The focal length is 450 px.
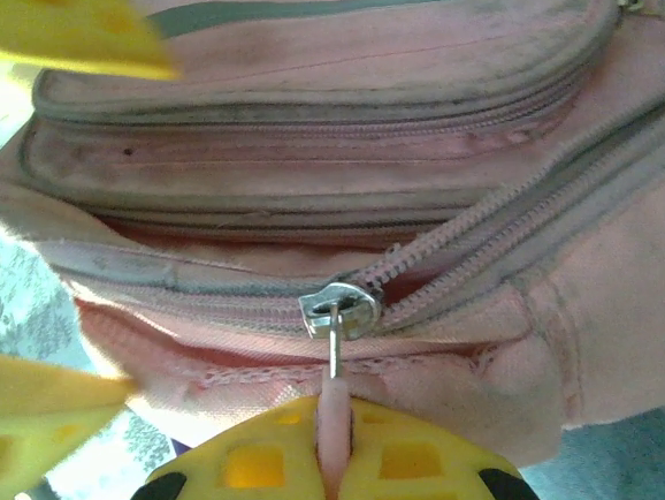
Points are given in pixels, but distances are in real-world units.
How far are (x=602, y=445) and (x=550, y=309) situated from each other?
113 millimetres

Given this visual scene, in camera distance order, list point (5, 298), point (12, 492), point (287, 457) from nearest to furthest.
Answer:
point (287, 457) < point (12, 492) < point (5, 298)

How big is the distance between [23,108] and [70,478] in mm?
394

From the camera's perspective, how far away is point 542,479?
16.5 centimetres

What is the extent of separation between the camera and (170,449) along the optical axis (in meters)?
0.269

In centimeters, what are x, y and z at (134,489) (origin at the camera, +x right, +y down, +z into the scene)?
(-12.3, 14.8, 27.4)

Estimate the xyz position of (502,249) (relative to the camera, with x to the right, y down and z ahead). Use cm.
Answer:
(3.2, 0.0, 8.4)

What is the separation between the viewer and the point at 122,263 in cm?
10.0

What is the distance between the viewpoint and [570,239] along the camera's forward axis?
0.277 ft

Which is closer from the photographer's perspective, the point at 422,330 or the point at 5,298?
the point at 422,330

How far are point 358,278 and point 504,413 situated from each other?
0.038 metres

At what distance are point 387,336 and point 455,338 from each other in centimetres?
1.3

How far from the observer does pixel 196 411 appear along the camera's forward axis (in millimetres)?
100

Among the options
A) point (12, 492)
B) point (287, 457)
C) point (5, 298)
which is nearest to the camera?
point (287, 457)

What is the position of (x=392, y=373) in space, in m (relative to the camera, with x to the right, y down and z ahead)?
(0.012, 0.024, 0.086)

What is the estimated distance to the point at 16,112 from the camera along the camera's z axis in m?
0.487

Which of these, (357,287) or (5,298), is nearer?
(357,287)

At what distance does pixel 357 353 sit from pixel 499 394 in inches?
1.10

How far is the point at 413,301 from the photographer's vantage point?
0.084 m

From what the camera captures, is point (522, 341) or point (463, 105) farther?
point (463, 105)

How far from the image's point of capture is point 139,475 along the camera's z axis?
27.5 centimetres

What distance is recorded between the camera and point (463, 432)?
0.280ft

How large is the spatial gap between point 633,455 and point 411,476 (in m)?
0.132
